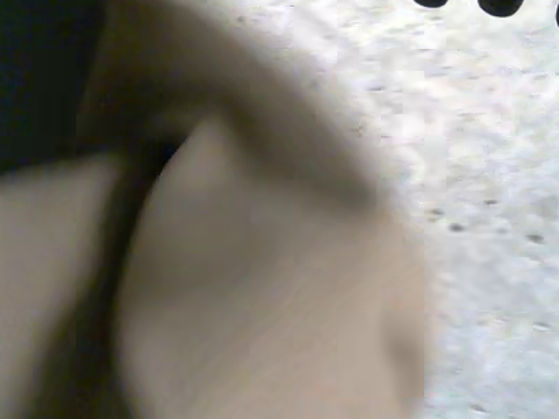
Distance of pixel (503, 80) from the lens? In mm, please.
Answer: 490 mm.
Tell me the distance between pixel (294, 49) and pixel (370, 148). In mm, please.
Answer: 123 mm.
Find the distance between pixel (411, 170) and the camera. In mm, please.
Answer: 503 mm.
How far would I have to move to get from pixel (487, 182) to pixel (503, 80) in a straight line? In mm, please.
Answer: 99 mm.
